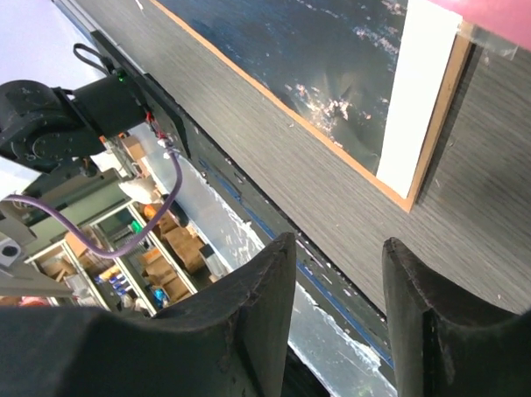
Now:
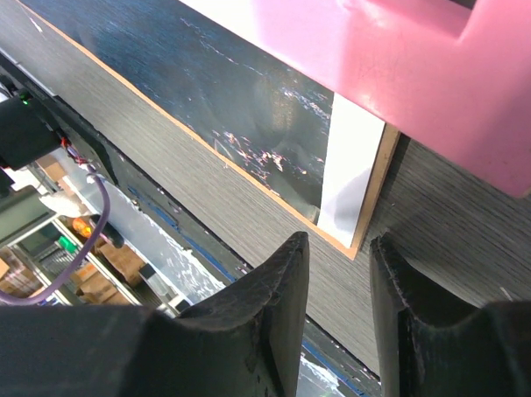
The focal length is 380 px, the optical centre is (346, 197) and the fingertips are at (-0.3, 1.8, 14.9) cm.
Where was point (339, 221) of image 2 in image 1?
[398, 167]
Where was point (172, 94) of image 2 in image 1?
[252, 52]
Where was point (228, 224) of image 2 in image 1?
[287, 189]
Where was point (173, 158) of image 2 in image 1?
[244, 123]
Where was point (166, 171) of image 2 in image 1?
[236, 139]
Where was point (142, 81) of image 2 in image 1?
[226, 43]
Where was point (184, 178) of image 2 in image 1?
[251, 144]
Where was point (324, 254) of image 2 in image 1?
[378, 212]
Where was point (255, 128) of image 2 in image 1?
[325, 76]
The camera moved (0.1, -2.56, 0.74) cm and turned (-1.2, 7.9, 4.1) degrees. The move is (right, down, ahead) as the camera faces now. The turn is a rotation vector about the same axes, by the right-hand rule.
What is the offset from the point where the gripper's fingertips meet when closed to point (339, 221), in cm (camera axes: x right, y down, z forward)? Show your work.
Same point in image 1: (398, 167)
Lens distortion: small
With the camera's turn undone = (398, 167) rotated by (1.2, -7.9, -4.1) degrees = (343, 158)
Shift in y = 158 − 221 = -63 px
Pixels from centre = 158 − 197 = -39 px
Depth = (focal length × move down − pixels from centre × move ahead) / shift = (380 × (-2.56) − (-39) × 0.74) / (-63) = (-972.8 − (-28.86)) / (-63) = -943.94 / (-63) = 15.0 cm
Right of the camera = (x − centre x) × depth / focal length = (339 − 346) × 15.0 / 380 = -0.3 cm
Down from the camera = (y − centre y) × depth / focal length = (221 − 197) × 15.0 / 380 = 0.9 cm
Offset = (right, down, depth) − fingertips = (-0.3, 0.9, 15.0) − (-0.3, 1.8, 14.9) = (0.0, -0.9, 0.1) cm
Between the fingers? maybe
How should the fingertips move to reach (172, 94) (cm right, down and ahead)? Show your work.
Same point in image 1: (252, 52)
Lens distortion: small
With the camera's turn undone = (252, 52) rotated by (1.2, -7.9, -4.1) degrees = (182, 45)
Shift in y = 45 − 94 = -49 px
Pixels from centre = 45 − 197 = -152 px
Depth = (focal length × move down − pixels from centre × move ahead) / shift = (380 × (-2.56) − (-152) × 0.74) / (-49) = (-972.8 − (-112.48)) / (-49) = -860.32 / (-49) = 17.6 cm
Right of the camera = (x − centre x) × depth / focal length = (172 − 346) × 17.6 / 380 = -8.1 cm
Down from the camera = (y − centre y) × depth / focal length = (94 − 197) × 17.6 / 380 = -4.8 cm
Offset = (right, down, depth) − fingertips = (-8.1, -4.8, 17.6) − (-0.3, 1.8, 14.9) = (-7.8, -6.6, 2.7) cm
Between the fingers? no
